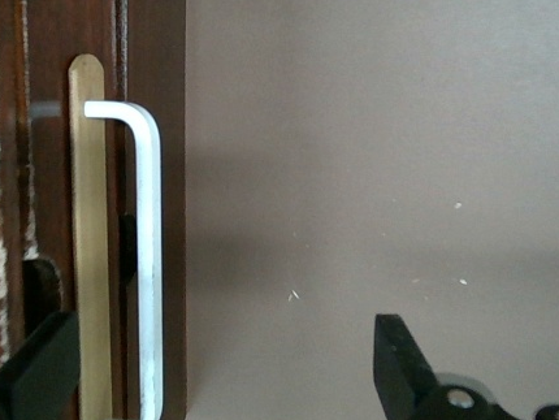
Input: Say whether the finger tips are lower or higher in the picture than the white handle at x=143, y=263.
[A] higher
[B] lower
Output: [B] lower
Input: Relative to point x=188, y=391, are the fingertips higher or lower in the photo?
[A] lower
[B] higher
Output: [B] higher
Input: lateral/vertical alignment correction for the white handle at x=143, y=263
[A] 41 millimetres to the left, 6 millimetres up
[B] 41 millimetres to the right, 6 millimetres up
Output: [A] 41 millimetres to the left, 6 millimetres up
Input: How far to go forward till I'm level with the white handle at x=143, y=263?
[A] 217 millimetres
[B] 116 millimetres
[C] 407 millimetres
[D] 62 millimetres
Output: [D] 62 millimetres
